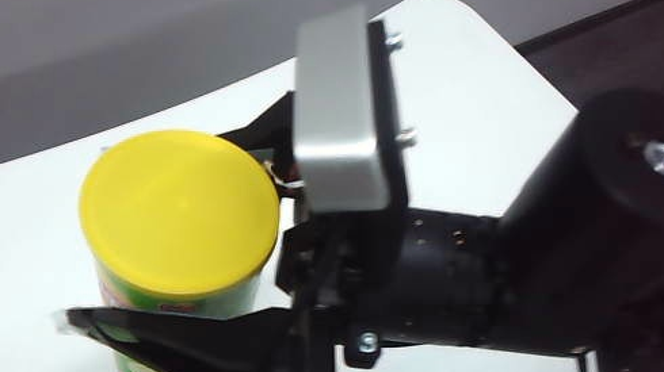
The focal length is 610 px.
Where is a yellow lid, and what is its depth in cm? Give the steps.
Position in the image: (176, 206)
Edges: (80, 214), (278, 214)
Apparent span = 278 - 80 = 198 px
Real span ≈ 6.9 cm
Depth = focal length * real span / apparent span = 610 * 6.9 / 198 = 21.3 cm
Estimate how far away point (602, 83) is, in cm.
167.5
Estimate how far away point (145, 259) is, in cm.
20.8
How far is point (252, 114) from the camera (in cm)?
51.6
